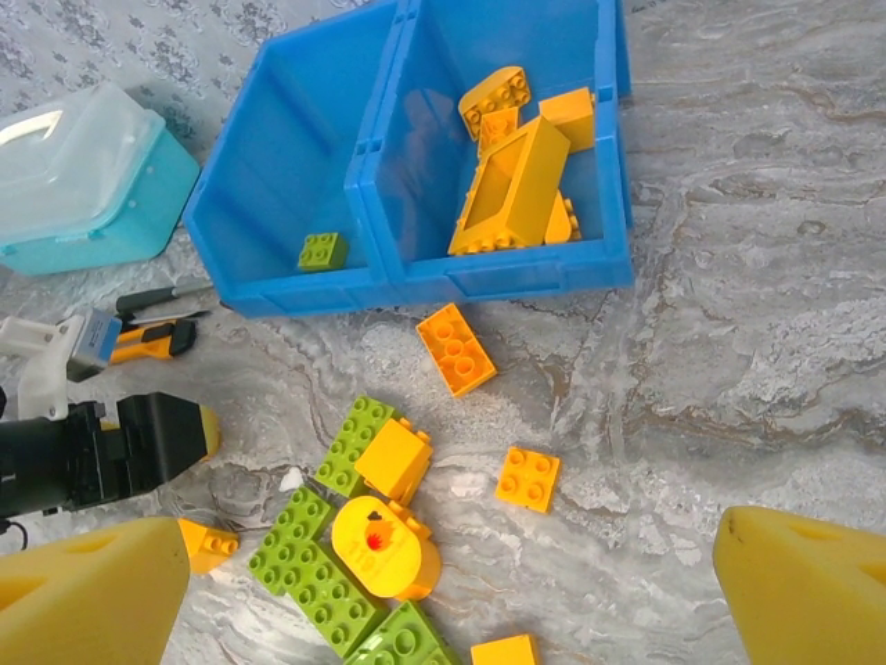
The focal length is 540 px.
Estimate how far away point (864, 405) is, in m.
0.27
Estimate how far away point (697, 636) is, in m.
0.25
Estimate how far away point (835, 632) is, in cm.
6.7
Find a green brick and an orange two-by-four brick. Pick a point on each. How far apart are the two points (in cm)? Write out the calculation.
Green brick: pixel (321, 250), depth ≈ 44.9 cm
Orange two-by-four brick: pixel (456, 348), depth ≈ 36.4 cm
Gap across the image ≈ 13.5 cm
Depth gap = 44.9 - 36.4 = 8.5 cm
Distance = √(gap across the image² + depth gap²) = √(13.5² + 8.5²) = 16.0 cm
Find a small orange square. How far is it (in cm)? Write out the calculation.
Location: (526, 478)
Edges: (520, 506), (536, 451)
Size in the image = √((536 - 520)² + (506 - 451)²) = 57 px
Actual size ≈ 3.2 cm
Distance = focal length × actual size / size in the image = 540 × 3.2 / 57 = 30.3 cm
